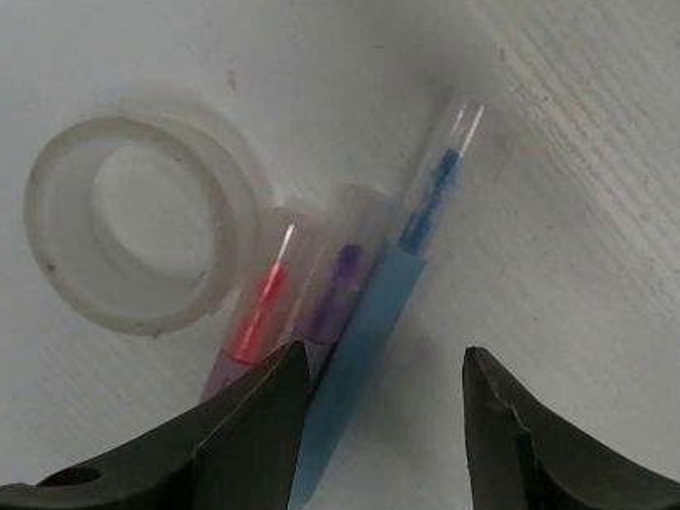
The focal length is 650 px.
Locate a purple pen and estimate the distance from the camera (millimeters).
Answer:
(331, 289), 165 millimeters

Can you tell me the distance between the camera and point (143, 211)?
17.3 centimetres

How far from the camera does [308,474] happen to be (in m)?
0.17

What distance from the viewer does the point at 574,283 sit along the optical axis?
15.8cm

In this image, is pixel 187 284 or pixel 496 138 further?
pixel 187 284

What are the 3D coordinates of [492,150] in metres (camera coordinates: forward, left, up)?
(0.155, -0.037, 0.025)

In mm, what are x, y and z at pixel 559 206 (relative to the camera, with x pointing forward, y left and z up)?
(155, -54, 12)

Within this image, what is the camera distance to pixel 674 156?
0.486 feet

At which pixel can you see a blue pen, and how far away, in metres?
[378, 306], 0.162 metres

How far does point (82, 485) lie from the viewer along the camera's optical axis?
0.241 ft

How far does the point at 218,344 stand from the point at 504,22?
108mm

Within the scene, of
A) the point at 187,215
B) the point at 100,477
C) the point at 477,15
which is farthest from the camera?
the point at 187,215

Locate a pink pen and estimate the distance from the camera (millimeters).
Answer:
[258,318], 169 millimeters

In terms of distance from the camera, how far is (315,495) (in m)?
0.18

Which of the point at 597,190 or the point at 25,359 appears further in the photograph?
the point at 25,359

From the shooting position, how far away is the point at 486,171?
15.6cm

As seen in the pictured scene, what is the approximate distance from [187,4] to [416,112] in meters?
0.06

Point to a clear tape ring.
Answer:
(128, 240)

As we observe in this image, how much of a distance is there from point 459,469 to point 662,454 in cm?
5.5

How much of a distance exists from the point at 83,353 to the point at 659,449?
15.8cm

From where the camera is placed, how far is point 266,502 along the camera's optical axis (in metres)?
0.11
